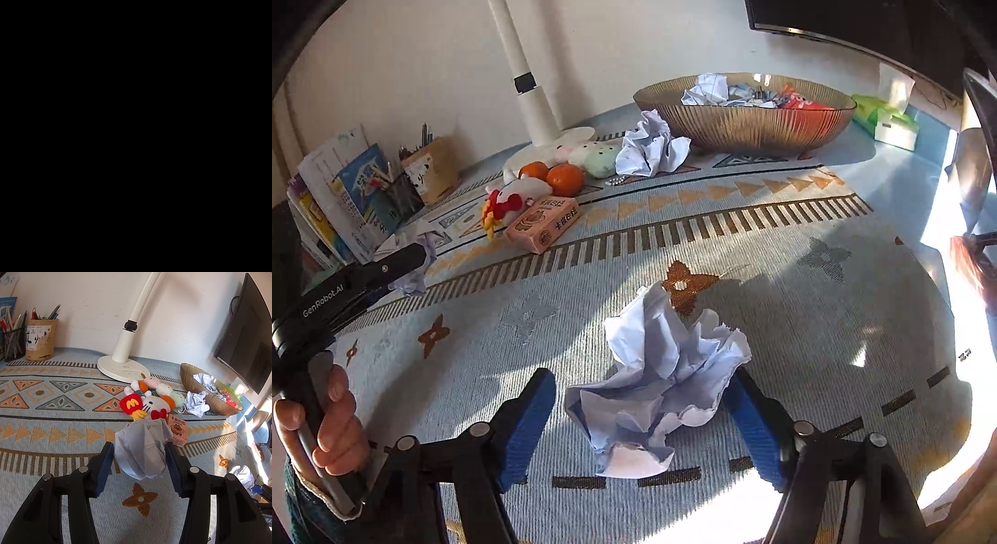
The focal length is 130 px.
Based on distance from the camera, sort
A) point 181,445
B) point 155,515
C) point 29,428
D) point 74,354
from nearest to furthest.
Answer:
1. point 155,515
2. point 29,428
3. point 181,445
4. point 74,354

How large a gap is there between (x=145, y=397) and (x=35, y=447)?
203 mm

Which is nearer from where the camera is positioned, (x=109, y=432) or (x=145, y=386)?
(x=109, y=432)

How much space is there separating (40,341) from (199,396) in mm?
434

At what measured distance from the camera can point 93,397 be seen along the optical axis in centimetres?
23.4

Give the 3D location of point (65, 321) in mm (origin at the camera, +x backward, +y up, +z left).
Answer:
(-292, 271, 222)

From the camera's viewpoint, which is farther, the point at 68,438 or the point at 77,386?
the point at 77,386

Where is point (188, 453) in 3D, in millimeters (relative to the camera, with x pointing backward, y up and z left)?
(-201, -79, -91)

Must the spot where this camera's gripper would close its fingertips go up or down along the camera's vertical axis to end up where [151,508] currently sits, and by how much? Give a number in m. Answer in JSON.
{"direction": "down", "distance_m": 0.077}

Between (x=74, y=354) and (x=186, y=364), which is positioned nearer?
(x=74, y=354)

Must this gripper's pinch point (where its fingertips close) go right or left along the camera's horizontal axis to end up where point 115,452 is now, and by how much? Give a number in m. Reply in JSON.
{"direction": "left", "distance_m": 0.019}

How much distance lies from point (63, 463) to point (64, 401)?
11.3 centimetres

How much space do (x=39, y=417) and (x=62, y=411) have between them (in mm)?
42

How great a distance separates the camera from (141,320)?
0.36m

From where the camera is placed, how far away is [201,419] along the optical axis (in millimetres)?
308

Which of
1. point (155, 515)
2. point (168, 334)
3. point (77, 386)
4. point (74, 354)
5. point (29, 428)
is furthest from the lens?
point (168, 334)

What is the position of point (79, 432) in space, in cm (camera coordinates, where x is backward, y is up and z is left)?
(-16.5, -3.4, 7.9)

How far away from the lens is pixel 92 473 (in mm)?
70

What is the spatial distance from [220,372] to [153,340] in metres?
0.49

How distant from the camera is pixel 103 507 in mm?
101

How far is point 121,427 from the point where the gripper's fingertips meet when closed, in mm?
76

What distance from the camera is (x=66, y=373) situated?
265mm

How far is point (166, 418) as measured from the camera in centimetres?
22.1

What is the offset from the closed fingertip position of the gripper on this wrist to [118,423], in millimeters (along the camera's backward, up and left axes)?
(-74, 13, 30)

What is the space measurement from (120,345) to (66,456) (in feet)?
1.04

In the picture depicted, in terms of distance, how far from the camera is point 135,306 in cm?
27.1

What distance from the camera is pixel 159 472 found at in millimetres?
100
